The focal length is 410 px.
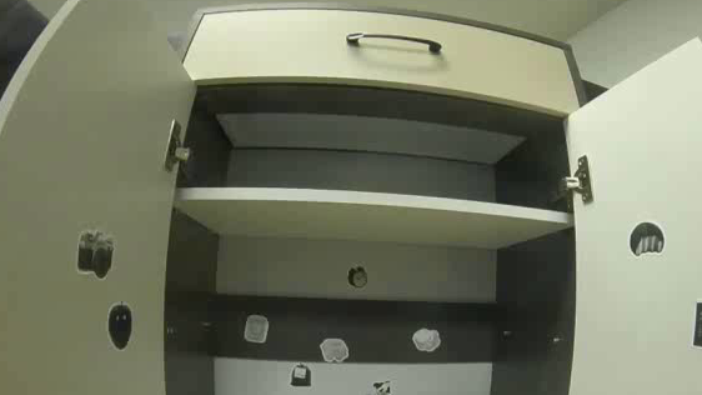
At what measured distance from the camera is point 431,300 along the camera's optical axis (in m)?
0.641

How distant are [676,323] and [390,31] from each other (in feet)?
1.536

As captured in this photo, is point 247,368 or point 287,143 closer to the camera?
point 247,368

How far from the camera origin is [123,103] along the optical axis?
285 mm

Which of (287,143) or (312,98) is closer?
(312,98)

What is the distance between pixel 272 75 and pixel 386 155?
13.30 inches

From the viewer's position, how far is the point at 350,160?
72.6 cm

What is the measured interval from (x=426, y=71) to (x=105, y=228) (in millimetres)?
376

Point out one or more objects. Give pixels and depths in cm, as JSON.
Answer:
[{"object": "dark handle", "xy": [392, 41], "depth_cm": 46.1}]

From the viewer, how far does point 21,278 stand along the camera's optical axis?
6.39 inches

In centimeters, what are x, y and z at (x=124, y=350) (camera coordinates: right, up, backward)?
(-19.4, -13.2, -27.4)

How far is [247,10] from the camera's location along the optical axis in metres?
0.484

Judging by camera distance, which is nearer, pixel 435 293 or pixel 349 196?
pixel 349 196

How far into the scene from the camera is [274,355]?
1.979ft

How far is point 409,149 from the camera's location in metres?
0.701

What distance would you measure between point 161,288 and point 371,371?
0.395 metres

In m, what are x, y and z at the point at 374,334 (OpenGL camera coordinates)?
(0.038, -0.254, -0.619)

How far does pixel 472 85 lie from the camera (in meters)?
0.444
